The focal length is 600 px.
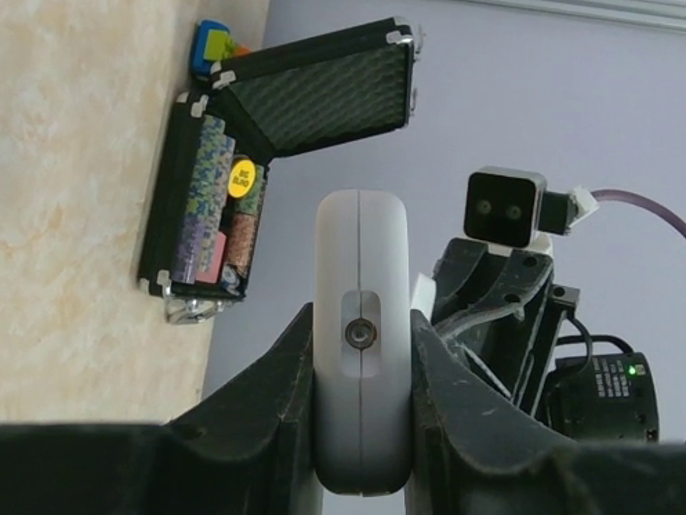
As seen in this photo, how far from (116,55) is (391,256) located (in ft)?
1.485

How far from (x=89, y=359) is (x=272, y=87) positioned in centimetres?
32.4

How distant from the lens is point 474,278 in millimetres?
302

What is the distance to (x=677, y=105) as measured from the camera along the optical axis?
2.848ft

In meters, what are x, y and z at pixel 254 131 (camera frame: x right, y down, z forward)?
(-0.111, -0.159, 0.752)

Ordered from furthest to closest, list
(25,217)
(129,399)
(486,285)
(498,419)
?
(129,399) > (25,217) > (486,285) > (498,419)

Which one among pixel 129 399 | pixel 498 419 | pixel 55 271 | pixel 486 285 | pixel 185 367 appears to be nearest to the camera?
pixel 498 419

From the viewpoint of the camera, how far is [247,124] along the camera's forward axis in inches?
28.13

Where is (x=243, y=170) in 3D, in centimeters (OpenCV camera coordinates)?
(-12.6, -11.2, 76.4)

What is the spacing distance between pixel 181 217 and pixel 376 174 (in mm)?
378

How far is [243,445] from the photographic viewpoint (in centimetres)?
6.9

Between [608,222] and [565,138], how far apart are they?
141 mm

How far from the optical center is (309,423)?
104 mm

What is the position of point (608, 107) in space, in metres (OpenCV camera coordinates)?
(0.399, -0.227, 0.877)

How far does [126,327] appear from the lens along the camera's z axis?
590 mm

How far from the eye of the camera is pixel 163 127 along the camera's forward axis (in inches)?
23.40

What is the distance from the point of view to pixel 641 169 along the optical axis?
2.848 feet

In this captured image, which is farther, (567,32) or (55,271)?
(567,32)

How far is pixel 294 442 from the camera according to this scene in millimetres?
80

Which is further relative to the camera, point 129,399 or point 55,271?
point 129,399

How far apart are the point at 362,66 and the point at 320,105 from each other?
4.07 inches

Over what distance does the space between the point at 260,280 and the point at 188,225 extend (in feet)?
1.030

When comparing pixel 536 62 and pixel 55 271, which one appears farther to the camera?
pixel 536 62
